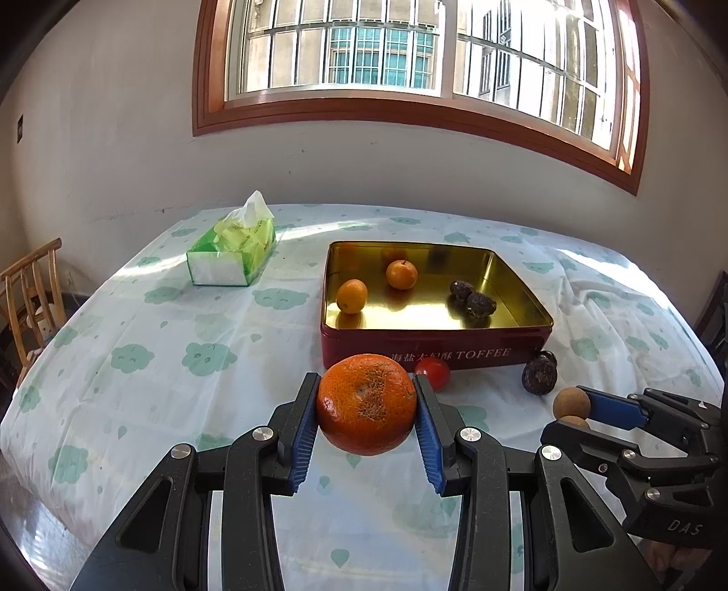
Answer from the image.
How far is the table located at x=136, y=328 from where the picture was taken?
It's about 265mm away.
Which is farther out, the red toffee tin located at x=436, y=351 or the large mandarin located at x=366, y=404?
The red toffee tin is the more distant one.
Give me the range from the camera to point x=172, y=408.
About 193mm.
